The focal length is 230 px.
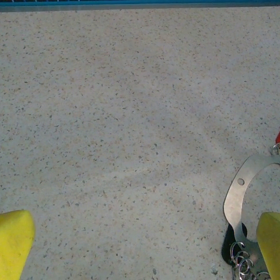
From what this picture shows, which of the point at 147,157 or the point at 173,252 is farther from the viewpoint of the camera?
the point at 147,157

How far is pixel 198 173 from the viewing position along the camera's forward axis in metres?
0.282

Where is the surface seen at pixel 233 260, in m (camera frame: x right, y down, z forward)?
(0.100, 0.130, 0.242)

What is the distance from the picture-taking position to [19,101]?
0.293m

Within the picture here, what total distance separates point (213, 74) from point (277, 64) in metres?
0.130

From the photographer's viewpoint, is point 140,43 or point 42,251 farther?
point 140,43

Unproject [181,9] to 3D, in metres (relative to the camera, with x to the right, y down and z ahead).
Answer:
(0.079, -0.246, 0.423)

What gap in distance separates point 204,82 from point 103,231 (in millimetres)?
257

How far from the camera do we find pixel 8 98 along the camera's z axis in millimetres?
293

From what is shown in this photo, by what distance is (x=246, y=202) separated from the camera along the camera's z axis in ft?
0.899

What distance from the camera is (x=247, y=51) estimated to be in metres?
0.396

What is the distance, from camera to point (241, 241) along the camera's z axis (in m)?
0.252

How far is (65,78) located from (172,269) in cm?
27.3

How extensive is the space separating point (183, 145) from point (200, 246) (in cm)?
12.0

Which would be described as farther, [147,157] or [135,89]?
[135,89]

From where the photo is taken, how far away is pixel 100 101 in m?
0.309

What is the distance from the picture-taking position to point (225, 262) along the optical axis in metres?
0.241
